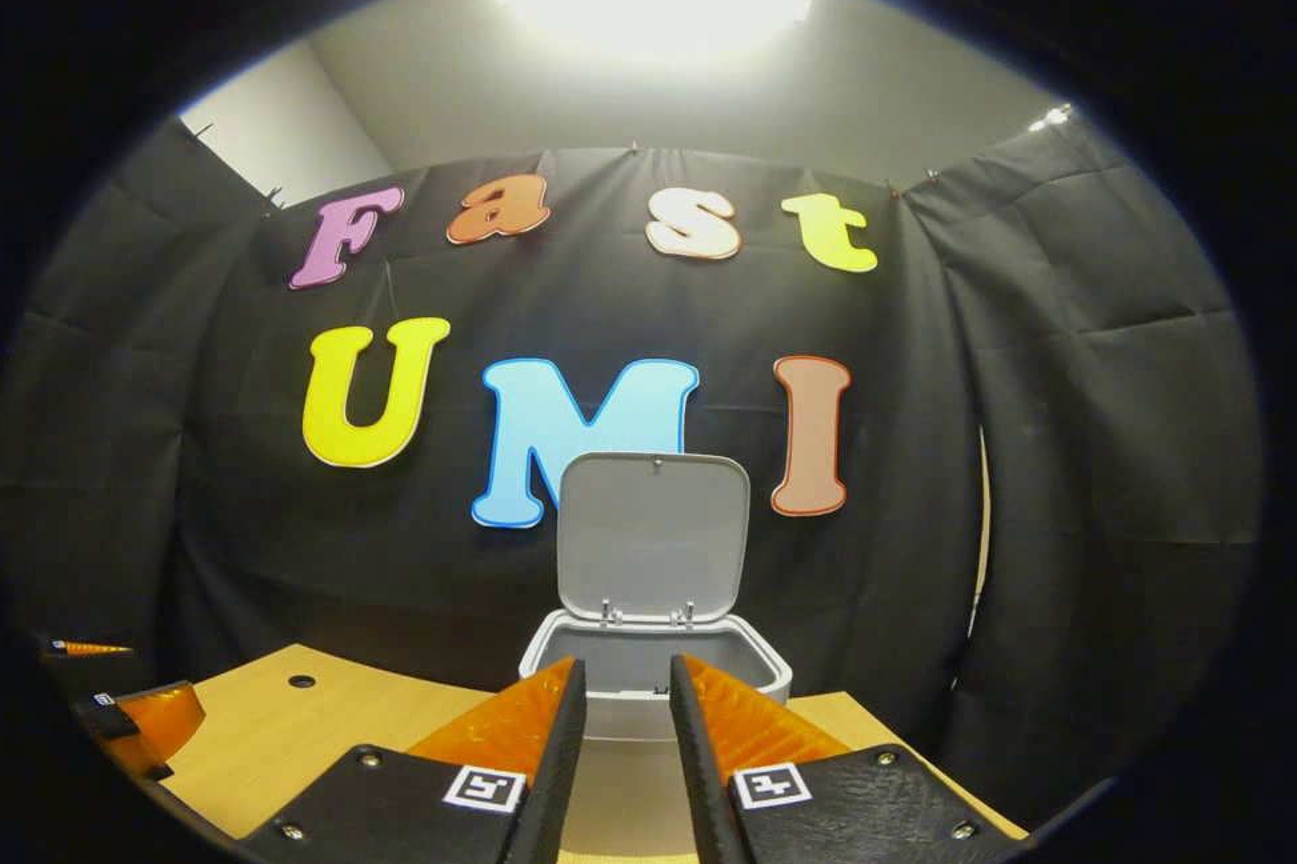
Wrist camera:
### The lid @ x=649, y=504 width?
About 191 millimetres

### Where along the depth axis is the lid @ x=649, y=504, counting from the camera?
About 412 millimetres

